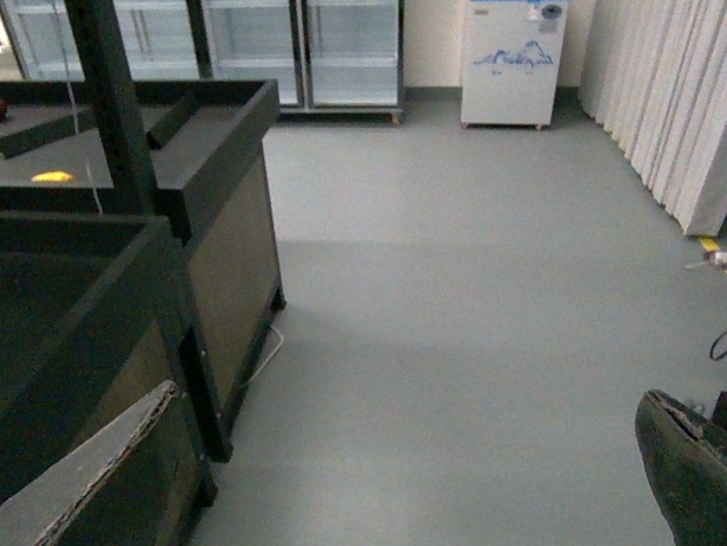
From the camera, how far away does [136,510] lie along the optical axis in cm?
8.3

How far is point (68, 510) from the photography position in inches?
2.68

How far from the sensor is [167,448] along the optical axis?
3.65 inches

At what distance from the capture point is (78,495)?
0.231 feet

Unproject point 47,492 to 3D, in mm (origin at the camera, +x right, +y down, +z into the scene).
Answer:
(-41, 29, 71)

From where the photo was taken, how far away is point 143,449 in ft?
0.275

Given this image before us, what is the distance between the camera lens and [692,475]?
0.083 meters

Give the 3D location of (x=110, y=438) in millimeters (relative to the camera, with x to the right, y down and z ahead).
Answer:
(-38, 25, 82)

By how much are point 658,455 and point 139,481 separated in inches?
3.31

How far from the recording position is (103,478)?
2.92 inches

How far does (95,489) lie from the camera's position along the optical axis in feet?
0.238
